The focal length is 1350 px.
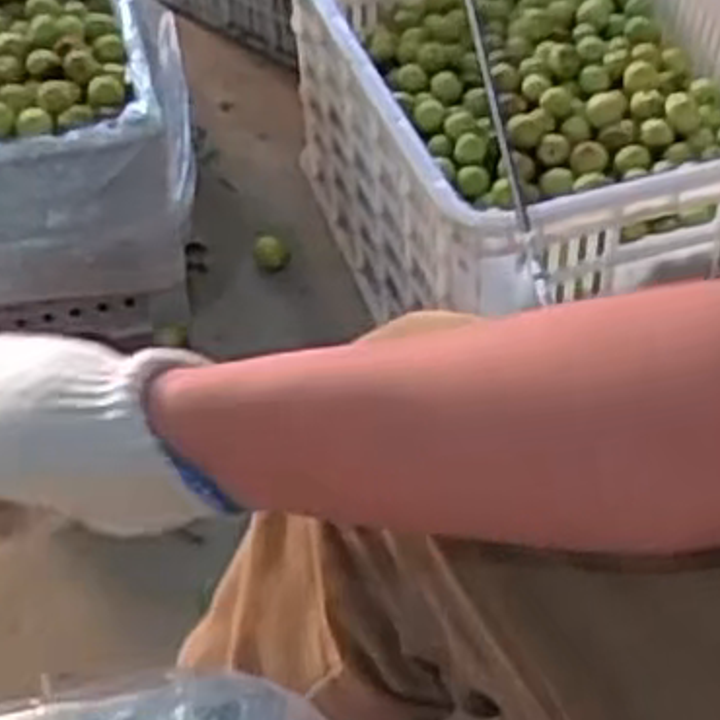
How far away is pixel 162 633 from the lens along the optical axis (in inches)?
42.32

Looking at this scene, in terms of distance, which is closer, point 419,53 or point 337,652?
point 337,652

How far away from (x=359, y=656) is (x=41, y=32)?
0.814m

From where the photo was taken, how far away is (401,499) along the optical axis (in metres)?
0.491

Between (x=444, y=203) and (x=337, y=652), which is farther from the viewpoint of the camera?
(x=444, y=203)

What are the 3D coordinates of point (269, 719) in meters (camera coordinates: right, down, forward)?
(-0.032, 0.130, 0.510)

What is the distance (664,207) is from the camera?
3.302ft

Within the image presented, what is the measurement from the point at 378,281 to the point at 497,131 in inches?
8.14

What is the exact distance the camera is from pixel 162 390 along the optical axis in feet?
1.667

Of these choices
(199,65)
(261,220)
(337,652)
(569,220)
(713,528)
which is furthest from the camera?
(199,65)

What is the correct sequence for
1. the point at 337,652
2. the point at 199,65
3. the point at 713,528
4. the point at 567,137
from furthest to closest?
the point at 199,65
the point at 567,137
the point at 337,652
the point at 713,528

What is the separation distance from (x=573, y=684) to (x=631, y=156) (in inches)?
28.14

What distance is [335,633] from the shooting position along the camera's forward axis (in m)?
0.614

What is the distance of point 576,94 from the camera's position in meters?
1.212

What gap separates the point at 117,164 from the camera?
1167mm

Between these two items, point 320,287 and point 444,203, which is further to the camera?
point 320,287

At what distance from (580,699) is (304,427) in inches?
5.83

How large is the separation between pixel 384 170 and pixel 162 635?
41.9 centimetres

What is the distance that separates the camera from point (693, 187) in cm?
100.7

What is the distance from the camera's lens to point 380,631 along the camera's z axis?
60.1 cm

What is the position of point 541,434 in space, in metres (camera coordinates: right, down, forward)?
(0.065, 0.027, 0.480)

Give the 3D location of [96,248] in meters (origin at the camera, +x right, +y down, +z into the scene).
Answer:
(-0.232, -0.100, 1.215)

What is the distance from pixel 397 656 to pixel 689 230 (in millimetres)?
557
